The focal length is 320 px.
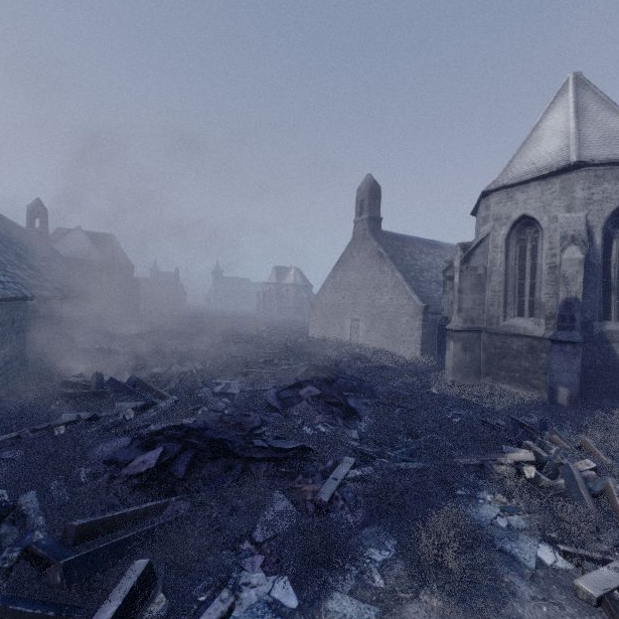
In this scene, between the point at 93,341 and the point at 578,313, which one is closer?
the point at 578,313

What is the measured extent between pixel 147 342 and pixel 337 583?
18938mm

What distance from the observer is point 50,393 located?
326 inches

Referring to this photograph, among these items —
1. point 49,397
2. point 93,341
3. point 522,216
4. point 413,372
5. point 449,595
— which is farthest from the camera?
point 93,341

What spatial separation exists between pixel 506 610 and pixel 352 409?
513cm

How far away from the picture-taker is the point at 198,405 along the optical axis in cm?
805

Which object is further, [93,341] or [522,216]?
[93,341]

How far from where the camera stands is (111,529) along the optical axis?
3.59 m

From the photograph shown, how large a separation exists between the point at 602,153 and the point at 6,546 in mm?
15579

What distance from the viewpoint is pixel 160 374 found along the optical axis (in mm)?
11016

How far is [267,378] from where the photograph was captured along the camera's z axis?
11074mm

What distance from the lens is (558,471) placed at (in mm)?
5355

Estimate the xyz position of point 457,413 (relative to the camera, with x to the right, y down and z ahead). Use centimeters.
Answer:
(410, 288, 891)

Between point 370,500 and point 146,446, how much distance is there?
3.70 meters

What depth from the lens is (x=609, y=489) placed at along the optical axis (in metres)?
4.69

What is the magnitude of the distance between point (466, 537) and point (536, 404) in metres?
7.96

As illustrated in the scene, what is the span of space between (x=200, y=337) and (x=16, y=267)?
12359 mm

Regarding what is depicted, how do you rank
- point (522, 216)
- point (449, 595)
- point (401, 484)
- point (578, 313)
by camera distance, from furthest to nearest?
1. point (522, 216)
2. point (578, 313)
3. point (401, 484)
4. point (449, 595)

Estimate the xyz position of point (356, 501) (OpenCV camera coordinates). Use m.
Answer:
(0.68, 2.78, 4.64)

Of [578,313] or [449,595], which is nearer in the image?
[449,595]

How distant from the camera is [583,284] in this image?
9.79 meters

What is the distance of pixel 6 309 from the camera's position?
9292mm

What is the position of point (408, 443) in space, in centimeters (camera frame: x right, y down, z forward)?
(206, 281, 673)
